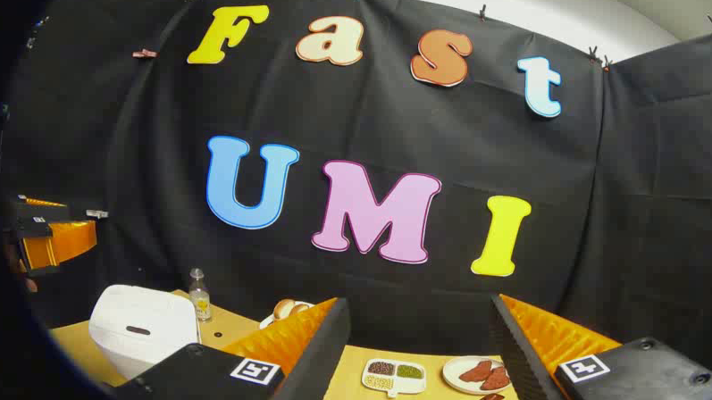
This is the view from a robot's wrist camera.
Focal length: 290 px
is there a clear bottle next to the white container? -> Yes, right beside it
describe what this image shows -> Two orange-and-black gripper fingers face a table with a white container, a bottle and plates of food, in front of a black backdrop with colorful letters spelling "Fast UMI".
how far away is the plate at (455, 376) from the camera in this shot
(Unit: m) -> 0.592
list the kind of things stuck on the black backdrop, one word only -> Letters
